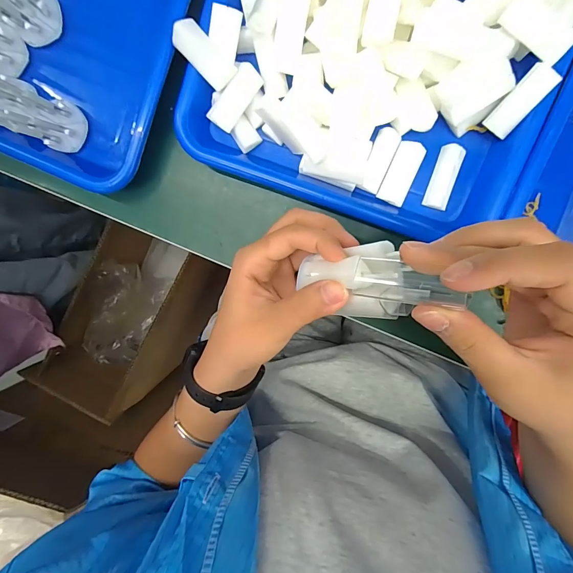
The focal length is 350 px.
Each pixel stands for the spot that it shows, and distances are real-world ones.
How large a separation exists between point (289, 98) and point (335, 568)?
0.984ft

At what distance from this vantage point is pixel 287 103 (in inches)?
9.98

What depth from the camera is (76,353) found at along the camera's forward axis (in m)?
0.720

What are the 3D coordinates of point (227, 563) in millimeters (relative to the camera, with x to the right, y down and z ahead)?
(-32, 148, 189)

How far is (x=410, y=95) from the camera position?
0.251 meters

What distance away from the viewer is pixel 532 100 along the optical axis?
239 millimetres

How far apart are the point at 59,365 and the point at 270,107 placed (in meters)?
0.667

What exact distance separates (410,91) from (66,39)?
0.887 ft

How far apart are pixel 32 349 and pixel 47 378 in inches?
3.30

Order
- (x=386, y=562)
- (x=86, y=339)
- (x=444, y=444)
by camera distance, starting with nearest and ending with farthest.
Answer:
(x=386, y=562) < (x=444, y=444) < (x=86, y=339)

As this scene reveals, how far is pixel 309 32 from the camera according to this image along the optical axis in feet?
0.758

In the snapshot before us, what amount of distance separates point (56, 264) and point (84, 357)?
0.744 ft

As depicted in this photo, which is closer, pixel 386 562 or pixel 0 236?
pixel 386 562

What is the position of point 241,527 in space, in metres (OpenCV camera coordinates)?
(-0.026, 0.142, 0.208)

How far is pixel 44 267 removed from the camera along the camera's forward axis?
22.93 inches

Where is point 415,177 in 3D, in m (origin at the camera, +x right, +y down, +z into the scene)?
(0.100, -0.085, 0.274)

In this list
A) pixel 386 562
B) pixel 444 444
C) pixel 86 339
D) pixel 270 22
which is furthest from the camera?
pixel 86 339

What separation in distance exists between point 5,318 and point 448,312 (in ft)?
1.920

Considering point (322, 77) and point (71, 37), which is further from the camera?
point (71, 37)

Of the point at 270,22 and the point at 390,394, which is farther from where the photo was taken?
the point at 390,394

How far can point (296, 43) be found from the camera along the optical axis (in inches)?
9.31

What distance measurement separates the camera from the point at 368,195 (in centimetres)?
27.9

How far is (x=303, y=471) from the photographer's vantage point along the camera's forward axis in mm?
257
